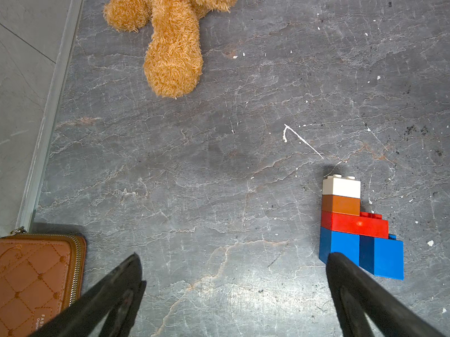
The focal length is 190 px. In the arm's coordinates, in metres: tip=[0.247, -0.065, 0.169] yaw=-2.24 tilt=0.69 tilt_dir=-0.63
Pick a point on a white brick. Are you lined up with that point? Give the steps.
White brick: at (341, 186)
Spot straight below the gripper: (240, 229)
Offset right in the picture ≈ 0.120 m
Offset up in the picture ≈ 0.049 m
Picture right, in the arm's axes = (cos(yaw), sin(yaw)) = (cos(-2.24), sin(-2.24)) = (-0.620, -0.784)
Picture up, in the arm's axes = (-sin(yaw), cos(yaw)) = (0.784, -0.620)
Move = offset right × picture right + offset up × picture up = 0.120 × (-0.620, -0.784) + 0.049 × (0.784, -0.620) = (-0.036, -0.124) m
Goal = tip + move = (0.247, -0.065) + (-0.036, -0.124) = (0.211, -0.189) m
Distance to move = √((-0.036)² + (-0.124)²) = 0.129 m
Lined up (within 0.02 m)? 0.129 ≥ 0.02, so no
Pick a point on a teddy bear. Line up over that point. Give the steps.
Teddy bear: at (173, 60)
Spot straight below the gripper: (240, 229)
Offset right in the picture ≈ -0.079 m
Offset up in the picture ≈ 0.191 m
Picture right, in the arm's axes = (cos(yaw), sin(yaw)) = (cos(-2.24), sin(-2.24)) = (-0.620, -0.784)
Picture up, in the arm's axes = (-sin(yaw), cos(yaw)) = (0.784, -0.620)
Move = offset right × picture right + offset up × picture up = -0.079 × (-0.620, -0.784) + 0.191 × (0.784, -0.620) = (0.199, -0.056) m
Goal = tip + move = (0.247, -0.065) + (0.199, -0.056) = (0.446, -0.121) m
Distance to move = √(0.199² + (-0.056)²) = 0.207 m
Lined up before the move (within 0.02 m)? 0.207 ≥ 0.02, so no
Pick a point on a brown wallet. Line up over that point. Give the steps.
Brown wallet: at (38, 262)
Spot straight below the gripper: (240, 229)
Offset right in the picture ≈ -0.242 m
Offset up in the picture ≈ -0.033 m
Picture right, in the arm's axes = (cos(yaw), sin(yaw)) = (cos(-2.24), sin(-2.24)) = (-0.620, -0.784)
Picture up, in the arm's axes = (-sin(yaw), cos(yaw)) = (0.784, -0.620)
Move = offset right × picture right + offset up × picture up = -0.242 × (-0.620, -0.784) + (-0.033) × (0.784, -0.620) = (0.124, 0.210) m
Goal = tip + move = (0.247, -0.065) + (0.124, 0.210) = (0.371, 0.145) m
Distance to move = √(0.124² + 0.210²) = 0.244 m
Lined up before the move (within 0.02 m)? 0.244 ≥ 0.02, so no
